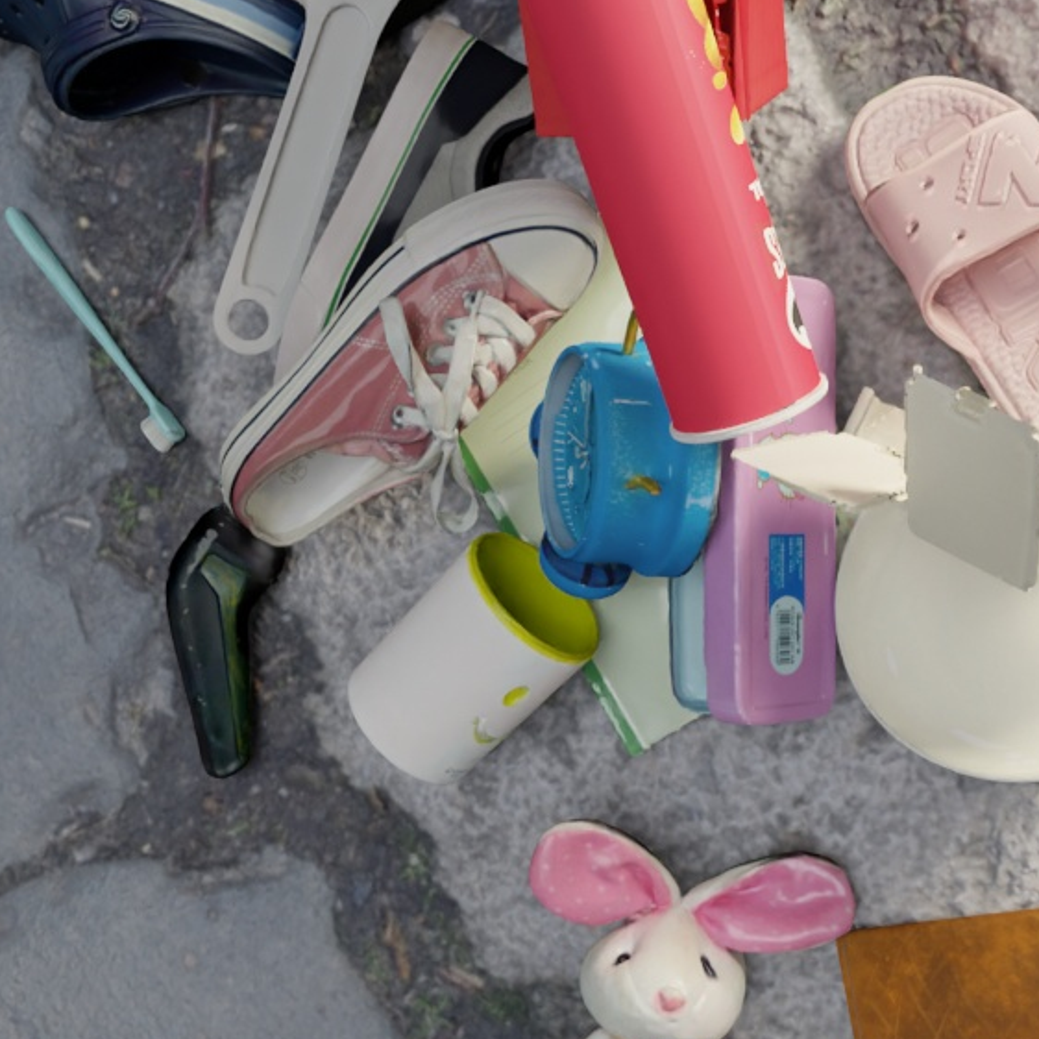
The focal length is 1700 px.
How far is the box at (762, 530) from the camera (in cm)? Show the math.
Edge pixels: (793, 278), (790, 721)
Actual span across the view: about 21.4 cm
Span in pixels = sqrt((793 - 790)^2 + (721 - 278)^2) = 443 px
Depth = focal length * actual span / span in pixels = 1700 * 21.4 / 443 = 82.1 cm
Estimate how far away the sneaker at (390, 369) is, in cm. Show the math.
Edge pixels: (567, 186), (266, 543)
Actual span across the view: about 23.1 cm
Span in pixels = sqrt((567 - 266)^2 + (543 - 186)^2) = 467 px
Depth = focal length * actual span / span in pixels = 1700 * 23.1 / 467 = 84.1 cm
